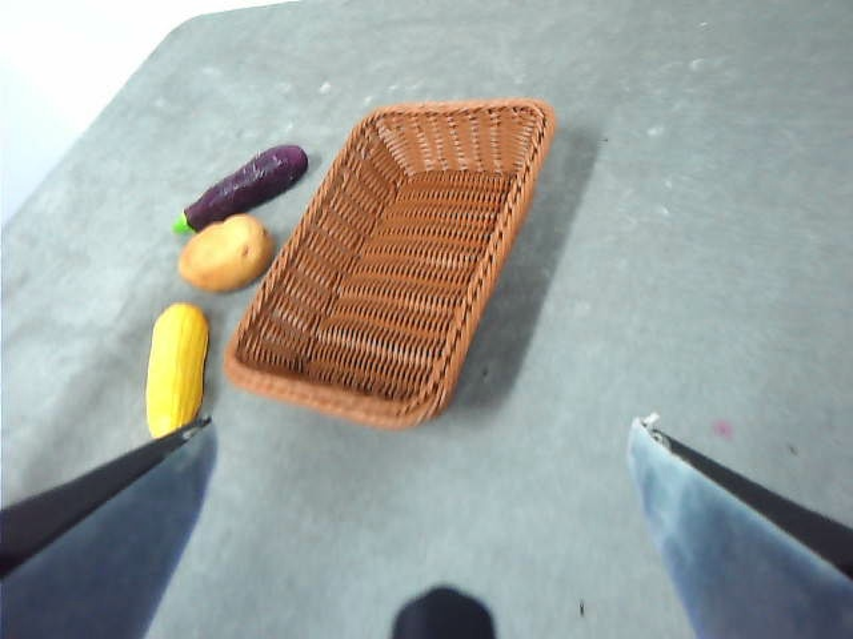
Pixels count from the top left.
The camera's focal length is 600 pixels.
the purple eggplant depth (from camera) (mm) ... 626
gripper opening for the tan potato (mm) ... 89
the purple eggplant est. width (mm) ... 40
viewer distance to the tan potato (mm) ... 551
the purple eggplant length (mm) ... 146
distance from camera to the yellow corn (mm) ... 510
